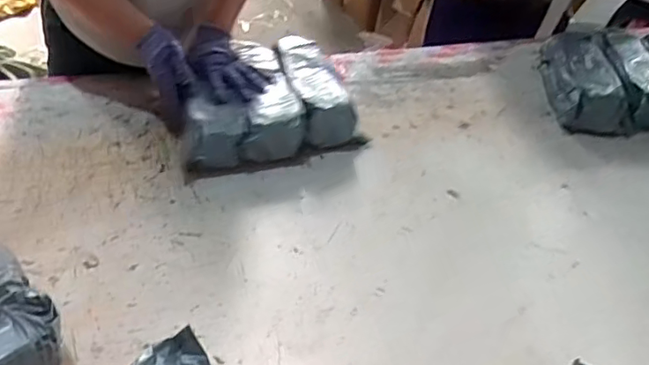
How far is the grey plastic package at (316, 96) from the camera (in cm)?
107.1
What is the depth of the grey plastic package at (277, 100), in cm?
104.6
